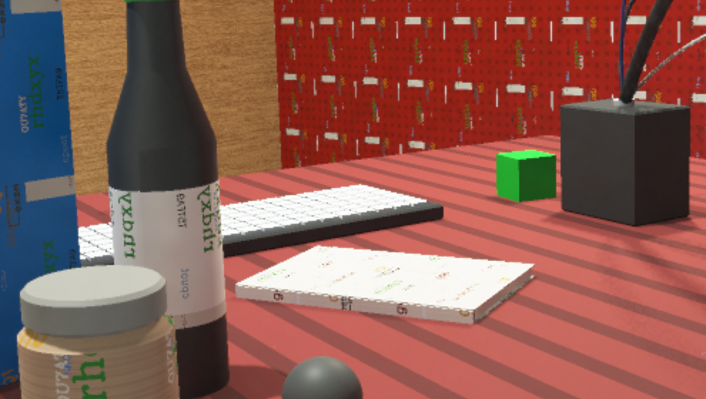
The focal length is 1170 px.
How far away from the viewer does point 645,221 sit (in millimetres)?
1008

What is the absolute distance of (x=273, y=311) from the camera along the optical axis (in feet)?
2.600

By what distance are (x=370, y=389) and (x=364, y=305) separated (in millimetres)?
146

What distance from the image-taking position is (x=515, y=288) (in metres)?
0.824

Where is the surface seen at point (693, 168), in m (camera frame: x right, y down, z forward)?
(0.364, -0.033, 1.266)

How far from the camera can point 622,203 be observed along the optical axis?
1.010 m

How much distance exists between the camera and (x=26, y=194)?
65.7 centimetres

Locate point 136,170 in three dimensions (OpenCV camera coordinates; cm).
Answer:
(-11.4, -1.5, 60.9)

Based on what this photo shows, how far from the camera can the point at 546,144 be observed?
1471mm

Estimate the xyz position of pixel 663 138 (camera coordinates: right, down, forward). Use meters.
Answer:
(0.264, -0.052, 1.005)

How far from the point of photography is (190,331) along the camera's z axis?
628mm

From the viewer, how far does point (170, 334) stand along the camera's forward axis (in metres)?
0.472

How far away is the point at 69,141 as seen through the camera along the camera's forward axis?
2.196 feet
